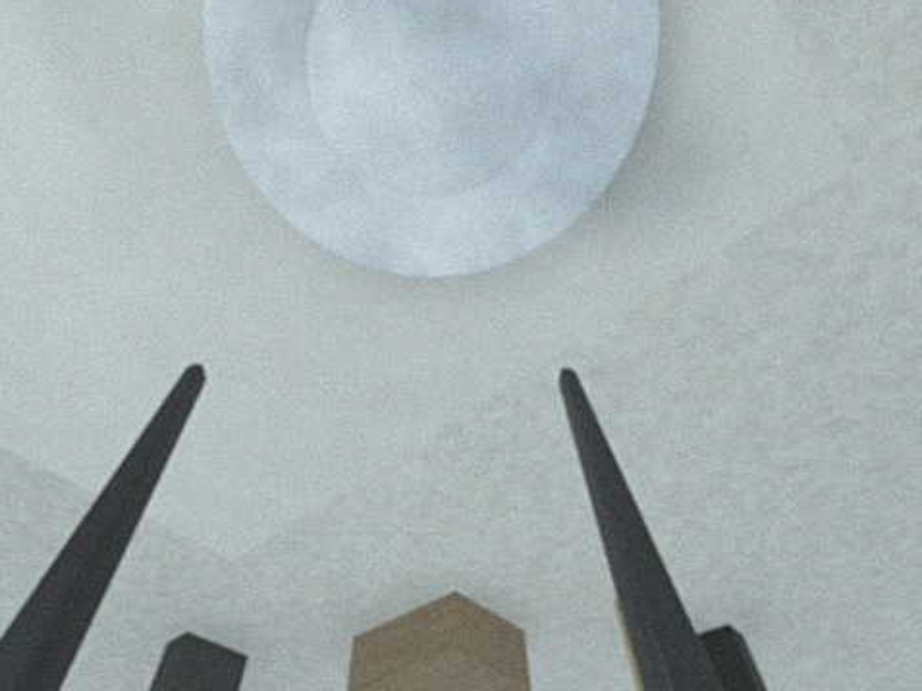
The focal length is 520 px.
Relative to the gripper, how far over to the left or right is the spot at pixel (53,315)? 30.8 cm left
How far apart sideways are the gripper tips and the plate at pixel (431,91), and in what direction? 1.3 cm right
Tell me the along-axis distance from the gripper's tips to the plate. 25.7 cm
Along the direction of approach, how far does the spot at pixel (259,170) lie ahead of the tips? 24.5 cm
How much does the wrist need to advance for the fingertips to be even with the spot at pixel (53,315)? 26.2 cm
